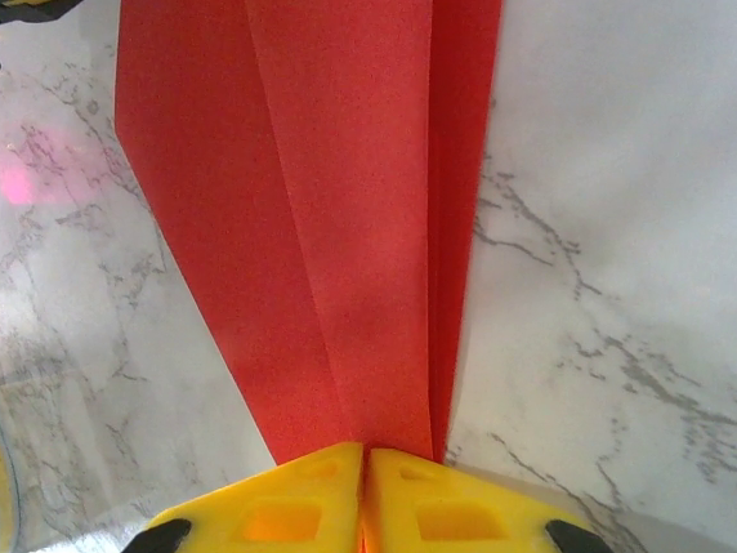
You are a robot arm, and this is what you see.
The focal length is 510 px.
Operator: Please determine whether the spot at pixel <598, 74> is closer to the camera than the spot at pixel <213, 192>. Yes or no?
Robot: yes
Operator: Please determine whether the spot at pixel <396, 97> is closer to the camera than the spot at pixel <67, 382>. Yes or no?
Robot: yes
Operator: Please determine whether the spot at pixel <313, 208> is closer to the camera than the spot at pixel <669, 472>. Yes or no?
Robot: no
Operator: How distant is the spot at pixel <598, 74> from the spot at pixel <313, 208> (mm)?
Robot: That's roughly 50 mm.
